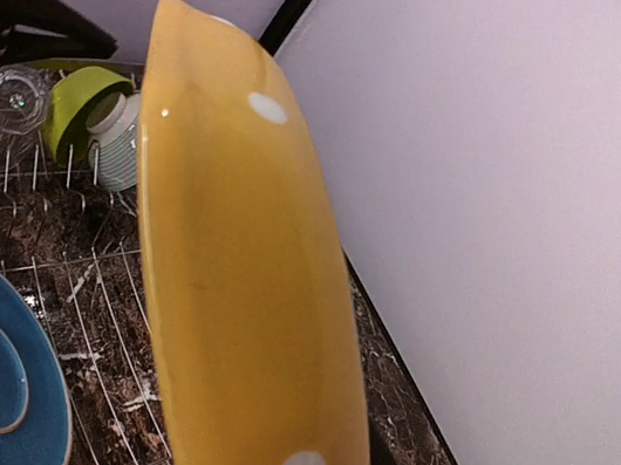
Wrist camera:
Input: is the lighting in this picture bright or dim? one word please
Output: dim
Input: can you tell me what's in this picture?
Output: a big yellow-orange object with white spots is up close in front of a wire rack holding a blue dish, a green bowl and a few other dishes, with a plain pale surface on the right.
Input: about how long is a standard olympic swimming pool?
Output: an olympic swimming pool is 50 meters long.
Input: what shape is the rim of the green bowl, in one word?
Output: round
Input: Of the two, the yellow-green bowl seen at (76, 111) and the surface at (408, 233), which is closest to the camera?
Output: The yellow-green bowl seen at (76, 111).
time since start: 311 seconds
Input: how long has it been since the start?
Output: 311 seconds
